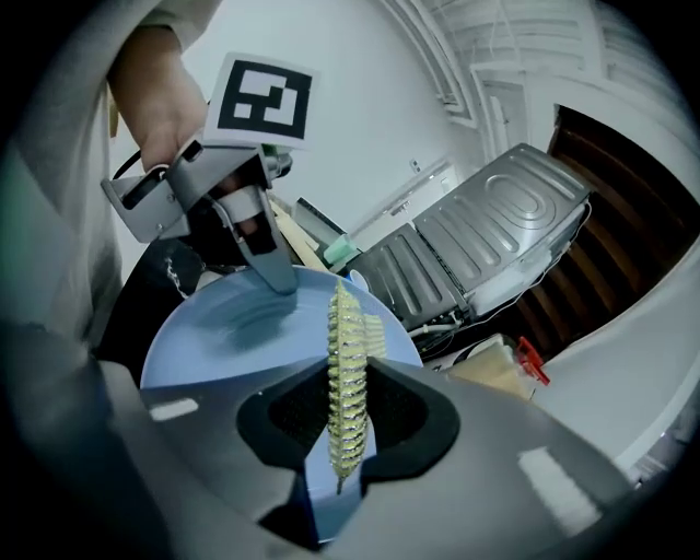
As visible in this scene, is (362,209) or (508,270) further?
(362,209)

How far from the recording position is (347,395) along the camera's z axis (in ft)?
0.25

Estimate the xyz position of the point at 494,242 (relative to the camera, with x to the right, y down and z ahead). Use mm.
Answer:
(546, -123, 519)

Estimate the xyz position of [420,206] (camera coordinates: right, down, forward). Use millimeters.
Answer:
(1070, -1082, 2421)

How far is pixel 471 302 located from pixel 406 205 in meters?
2.17

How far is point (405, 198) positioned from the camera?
88.65 inches

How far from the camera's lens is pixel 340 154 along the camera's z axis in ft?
5.54

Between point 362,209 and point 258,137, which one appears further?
point 362,209

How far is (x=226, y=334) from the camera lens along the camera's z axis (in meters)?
0.13

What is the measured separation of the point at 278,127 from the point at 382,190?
7.840 ft

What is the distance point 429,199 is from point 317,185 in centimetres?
170.7

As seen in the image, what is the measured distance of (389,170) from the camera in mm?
1939

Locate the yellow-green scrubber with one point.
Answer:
[348, 372]

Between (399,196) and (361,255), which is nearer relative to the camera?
(361,255)

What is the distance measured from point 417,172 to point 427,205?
59.9cm

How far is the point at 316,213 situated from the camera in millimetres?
2239

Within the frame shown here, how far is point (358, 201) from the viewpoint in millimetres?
2230

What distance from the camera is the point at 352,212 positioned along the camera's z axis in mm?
2349
